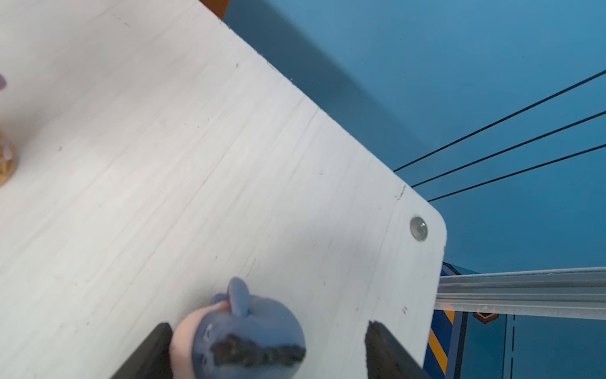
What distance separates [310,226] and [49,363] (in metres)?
0.100

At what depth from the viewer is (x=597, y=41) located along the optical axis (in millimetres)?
258

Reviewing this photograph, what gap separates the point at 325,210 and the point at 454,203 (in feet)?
1.257

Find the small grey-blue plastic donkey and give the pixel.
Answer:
[245, 352]

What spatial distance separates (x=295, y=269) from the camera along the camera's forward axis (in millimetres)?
128

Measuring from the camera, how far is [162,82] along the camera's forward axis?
12.0 centimetres

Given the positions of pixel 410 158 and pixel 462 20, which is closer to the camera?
pixel 462 20

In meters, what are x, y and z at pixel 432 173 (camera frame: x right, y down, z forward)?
(0.178, -0.023, 0.439)

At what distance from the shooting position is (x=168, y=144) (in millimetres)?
114

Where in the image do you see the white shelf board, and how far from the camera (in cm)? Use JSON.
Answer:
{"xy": [131, 120], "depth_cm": 10.9}

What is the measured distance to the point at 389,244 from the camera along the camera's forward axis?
158mm

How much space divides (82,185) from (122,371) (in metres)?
0.060

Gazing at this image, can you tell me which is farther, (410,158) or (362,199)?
(410,158)

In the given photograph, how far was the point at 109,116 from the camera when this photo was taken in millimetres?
106

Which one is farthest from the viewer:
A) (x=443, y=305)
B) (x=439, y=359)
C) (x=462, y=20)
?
(x=443, y=305)

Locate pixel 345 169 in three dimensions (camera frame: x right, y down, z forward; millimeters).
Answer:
(21, -10, 158)

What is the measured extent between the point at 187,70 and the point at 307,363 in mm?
127

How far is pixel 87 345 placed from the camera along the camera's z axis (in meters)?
0.086

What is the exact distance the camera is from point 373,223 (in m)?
0.157
